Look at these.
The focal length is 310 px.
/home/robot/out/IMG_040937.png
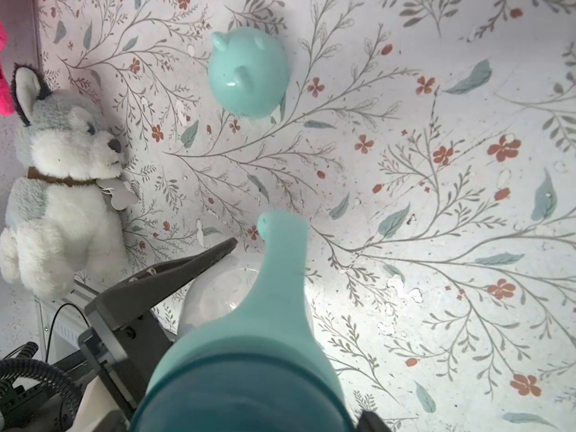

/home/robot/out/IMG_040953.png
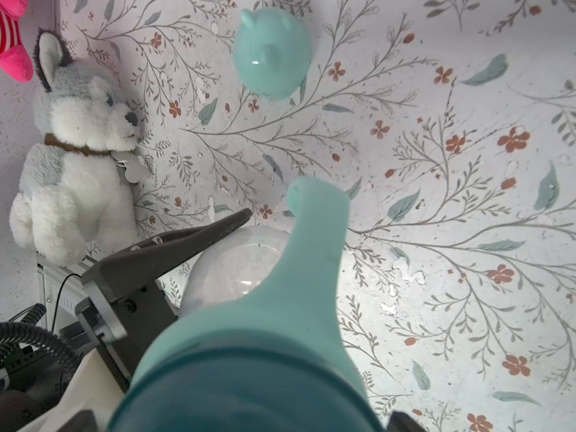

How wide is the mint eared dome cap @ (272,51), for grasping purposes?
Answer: 7.0 cm
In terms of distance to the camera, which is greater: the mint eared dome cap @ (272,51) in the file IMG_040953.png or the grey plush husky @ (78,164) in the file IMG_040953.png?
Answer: the grey plush husky
